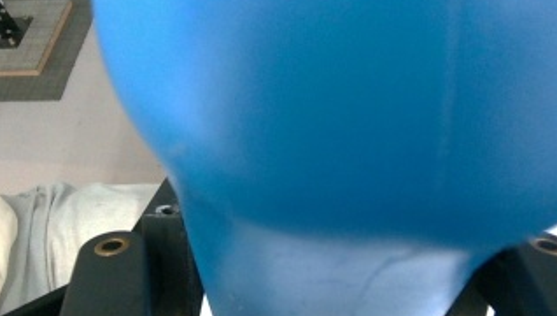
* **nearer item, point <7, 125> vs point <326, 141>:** point <326, 141>
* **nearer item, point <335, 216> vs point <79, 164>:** point <335, 216>
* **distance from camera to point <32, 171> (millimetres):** 1131
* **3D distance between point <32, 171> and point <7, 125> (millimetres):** 228
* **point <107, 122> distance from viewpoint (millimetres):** 1222
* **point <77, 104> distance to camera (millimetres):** 1265
